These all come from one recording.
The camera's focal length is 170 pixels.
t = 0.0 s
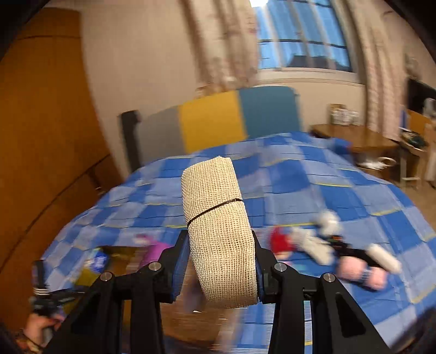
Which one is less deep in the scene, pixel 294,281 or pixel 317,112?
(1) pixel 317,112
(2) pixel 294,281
(2) pixel 294,281
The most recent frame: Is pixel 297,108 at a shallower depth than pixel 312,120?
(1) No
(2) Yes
(2) Yes
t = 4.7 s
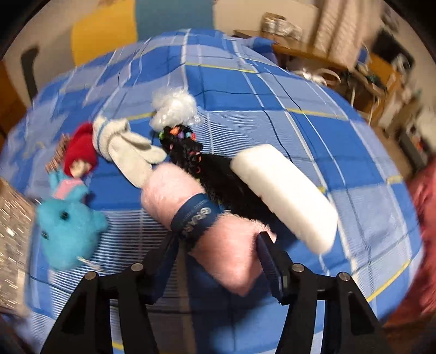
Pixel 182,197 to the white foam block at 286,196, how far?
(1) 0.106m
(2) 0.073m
(2) 0.073m
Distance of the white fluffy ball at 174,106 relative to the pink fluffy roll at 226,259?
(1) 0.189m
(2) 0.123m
(1) 0.189m
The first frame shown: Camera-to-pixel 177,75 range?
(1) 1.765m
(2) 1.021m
(2) 1.021m
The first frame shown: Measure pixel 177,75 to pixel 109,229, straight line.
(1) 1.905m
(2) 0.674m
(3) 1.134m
(3) 1.134m
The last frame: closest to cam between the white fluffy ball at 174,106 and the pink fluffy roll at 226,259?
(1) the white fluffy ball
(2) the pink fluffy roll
(2) the pink fluffy roll
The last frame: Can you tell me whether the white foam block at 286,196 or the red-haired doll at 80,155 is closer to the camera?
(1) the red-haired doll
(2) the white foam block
(2) the white foam block
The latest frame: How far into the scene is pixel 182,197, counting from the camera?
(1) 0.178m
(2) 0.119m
(2) 0.119m
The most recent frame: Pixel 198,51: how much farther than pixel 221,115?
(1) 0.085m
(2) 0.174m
(1) 0.085m
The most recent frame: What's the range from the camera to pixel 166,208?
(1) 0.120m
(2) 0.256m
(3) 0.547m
(1) 0.120m
